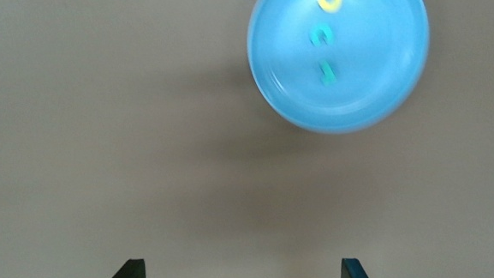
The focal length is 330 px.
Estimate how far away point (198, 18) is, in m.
0.38
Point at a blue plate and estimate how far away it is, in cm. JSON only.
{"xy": [337, 33], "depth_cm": 37.8}
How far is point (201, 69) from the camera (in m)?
0.40
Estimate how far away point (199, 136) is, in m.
0.43
